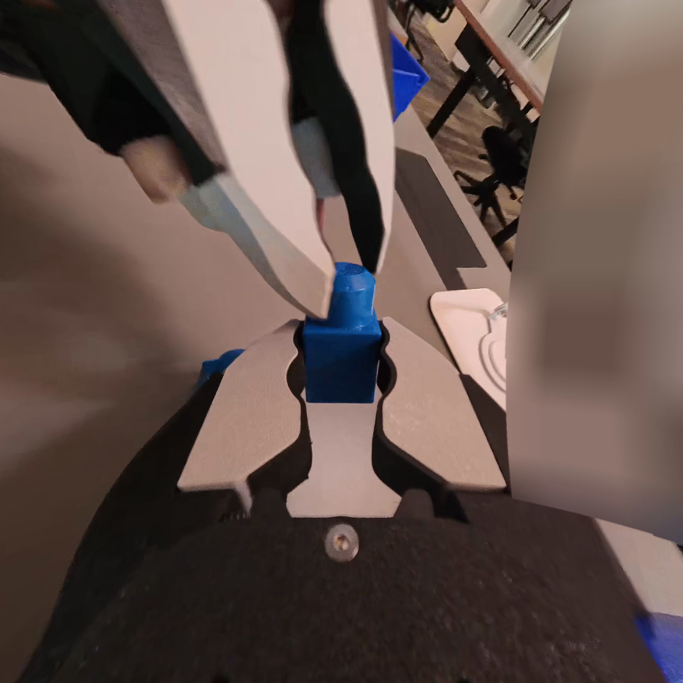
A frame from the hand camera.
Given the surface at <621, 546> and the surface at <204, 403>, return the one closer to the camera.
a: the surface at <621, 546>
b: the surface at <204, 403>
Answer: b
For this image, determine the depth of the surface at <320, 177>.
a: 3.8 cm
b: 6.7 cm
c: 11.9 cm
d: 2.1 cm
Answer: c
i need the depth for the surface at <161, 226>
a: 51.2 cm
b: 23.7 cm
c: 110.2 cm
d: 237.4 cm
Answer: b
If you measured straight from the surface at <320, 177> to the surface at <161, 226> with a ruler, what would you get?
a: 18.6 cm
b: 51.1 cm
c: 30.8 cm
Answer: a
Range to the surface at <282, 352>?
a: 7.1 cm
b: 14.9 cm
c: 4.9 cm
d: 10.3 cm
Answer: d
